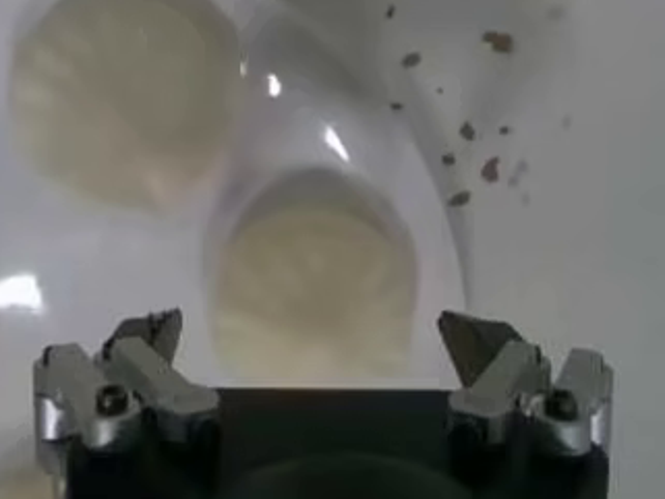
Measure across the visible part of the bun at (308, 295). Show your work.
Real size: about 8.4 cm
Edges: (216, 295), (415, 295)
Apparent size = 415 - 216 = 199 px
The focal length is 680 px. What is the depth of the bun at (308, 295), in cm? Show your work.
Distance from the camera = focal length * real size / apparent size = 680 * 8.4 / 199 = 28.7 cm
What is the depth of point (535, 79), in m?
0.300
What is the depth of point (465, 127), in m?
0.296
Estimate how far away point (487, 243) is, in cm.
30.0
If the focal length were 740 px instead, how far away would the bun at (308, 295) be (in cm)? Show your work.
Distance from the camera = focal length * real size / apparent size = 740 * 8.4 / 199 = 31.2 cm
